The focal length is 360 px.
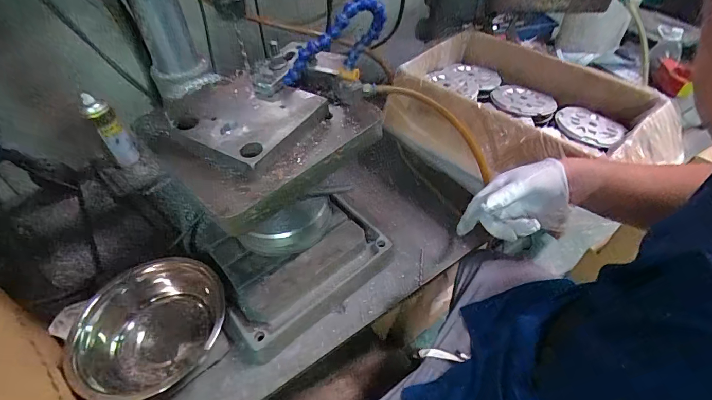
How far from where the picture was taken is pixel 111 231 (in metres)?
0.765

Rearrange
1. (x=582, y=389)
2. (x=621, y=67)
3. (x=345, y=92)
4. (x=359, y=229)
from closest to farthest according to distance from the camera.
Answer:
(x=582, y=389), (x=345, y=92), (x=359, y=229), (x=621, y=67)

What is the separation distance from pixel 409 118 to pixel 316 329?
1.468 ft

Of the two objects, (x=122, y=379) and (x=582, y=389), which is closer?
(x=582, y=389)

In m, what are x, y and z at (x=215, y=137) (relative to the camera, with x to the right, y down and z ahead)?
(-0.170, -0.076, 0.440)

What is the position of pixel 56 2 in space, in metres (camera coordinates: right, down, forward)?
(-0.557, -0.368, 0.676)

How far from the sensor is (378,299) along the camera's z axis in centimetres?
65.8

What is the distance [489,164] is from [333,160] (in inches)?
12.78

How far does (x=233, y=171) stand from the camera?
434 millimetres

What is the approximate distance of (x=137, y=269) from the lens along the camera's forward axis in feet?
2.037

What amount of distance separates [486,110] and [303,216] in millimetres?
384

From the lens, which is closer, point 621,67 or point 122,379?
point 122,379

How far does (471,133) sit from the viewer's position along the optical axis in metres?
0.646

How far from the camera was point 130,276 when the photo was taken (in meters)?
0.609

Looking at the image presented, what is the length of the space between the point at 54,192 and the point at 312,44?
2.690 feet

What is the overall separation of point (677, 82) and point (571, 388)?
1.143 meters

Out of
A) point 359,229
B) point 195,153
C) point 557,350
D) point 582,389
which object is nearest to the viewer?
point 582,389

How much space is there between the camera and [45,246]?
2.449 feet

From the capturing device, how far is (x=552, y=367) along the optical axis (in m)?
0.306

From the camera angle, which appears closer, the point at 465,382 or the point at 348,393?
the point at 465,382

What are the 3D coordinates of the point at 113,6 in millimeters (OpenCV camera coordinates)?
(-351, -281, 526)

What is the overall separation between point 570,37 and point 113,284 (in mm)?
1351

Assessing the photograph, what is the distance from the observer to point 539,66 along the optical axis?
2.781ft
